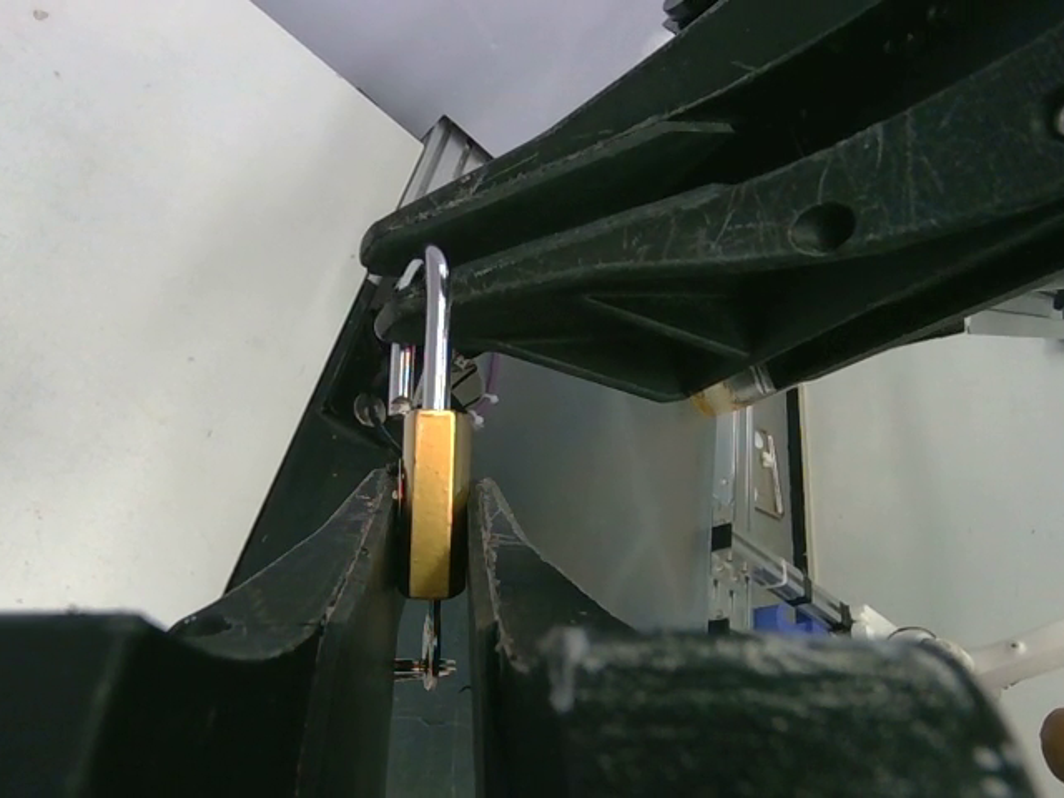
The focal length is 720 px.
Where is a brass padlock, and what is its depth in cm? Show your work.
Pixel: (436, 428)
Edge pixels: (431, 599), (443, 255)
Span in the image = √((443 - 431)² + (599 - 255)²) = 344 px
Physical span ≈ 6.1 cm
Depth = focal length · physical span / span in the image = 720 · 6.1 / 344 = 12.8 cm
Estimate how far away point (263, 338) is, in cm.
56.8
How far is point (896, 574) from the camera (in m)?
2.245
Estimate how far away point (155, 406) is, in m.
0.495
